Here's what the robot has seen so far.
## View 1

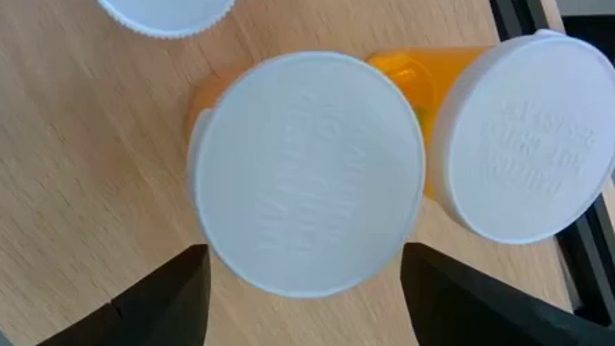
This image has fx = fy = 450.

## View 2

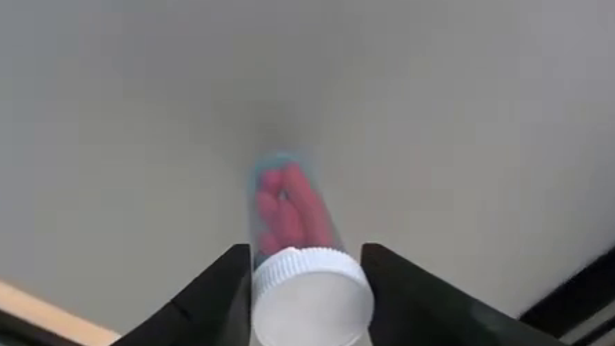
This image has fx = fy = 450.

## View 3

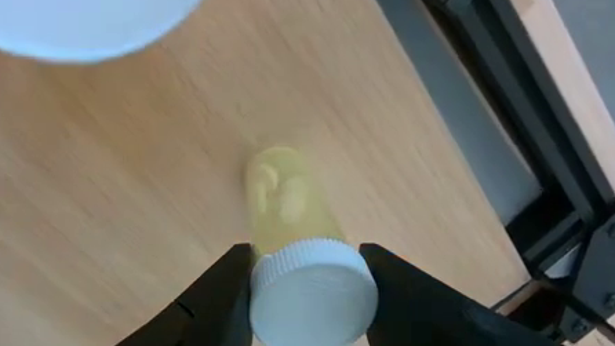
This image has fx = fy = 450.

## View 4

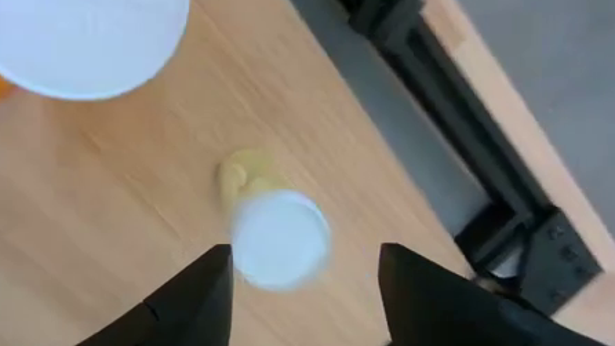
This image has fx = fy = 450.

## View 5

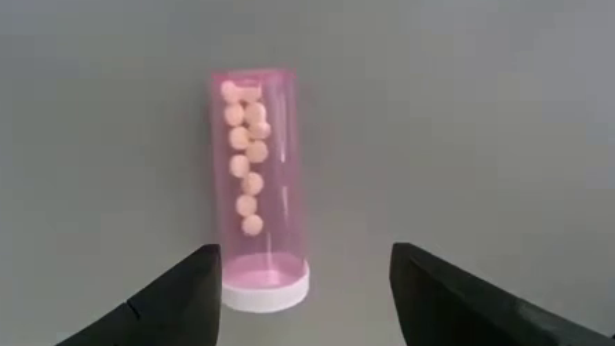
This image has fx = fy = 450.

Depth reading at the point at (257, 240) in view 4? roughly 112 millimetres
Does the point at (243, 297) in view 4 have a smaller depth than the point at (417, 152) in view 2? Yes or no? no
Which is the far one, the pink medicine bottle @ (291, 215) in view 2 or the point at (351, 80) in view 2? the point at (351, 80) in view 2
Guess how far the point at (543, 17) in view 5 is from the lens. roughly 133 millimetres
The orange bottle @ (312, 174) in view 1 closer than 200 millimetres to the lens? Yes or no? yes
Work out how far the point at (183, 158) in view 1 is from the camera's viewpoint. roughly 139 millimetres
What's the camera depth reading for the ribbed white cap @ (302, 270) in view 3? roughly 84 millimetres
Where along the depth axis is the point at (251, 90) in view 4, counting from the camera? roughly 162 millimetres
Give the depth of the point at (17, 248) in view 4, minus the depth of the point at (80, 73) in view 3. 36 millimetres
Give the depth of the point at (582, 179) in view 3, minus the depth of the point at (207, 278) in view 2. 129 millimetres
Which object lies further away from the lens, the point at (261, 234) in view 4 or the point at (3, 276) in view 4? the point at (3, 276) in view 4
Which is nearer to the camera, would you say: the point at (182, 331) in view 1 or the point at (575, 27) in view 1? the point at (182, 331) in view 1
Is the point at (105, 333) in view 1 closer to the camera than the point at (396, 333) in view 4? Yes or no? yes
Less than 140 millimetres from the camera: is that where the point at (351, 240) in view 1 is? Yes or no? yes
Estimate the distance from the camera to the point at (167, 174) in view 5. roughly 121 millimetres
